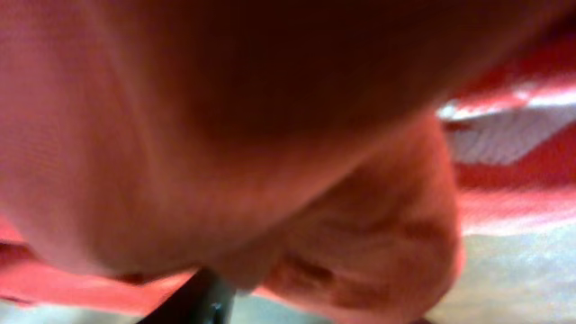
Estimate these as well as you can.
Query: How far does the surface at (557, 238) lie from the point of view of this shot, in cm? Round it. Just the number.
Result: 14
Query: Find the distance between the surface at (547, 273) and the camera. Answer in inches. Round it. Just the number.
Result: 6
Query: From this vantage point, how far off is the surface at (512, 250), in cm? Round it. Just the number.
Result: 15
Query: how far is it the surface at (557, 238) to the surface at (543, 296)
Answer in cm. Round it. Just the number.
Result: 7
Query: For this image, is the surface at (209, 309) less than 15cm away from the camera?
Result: Yes
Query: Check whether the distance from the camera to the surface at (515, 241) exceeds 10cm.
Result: Yes
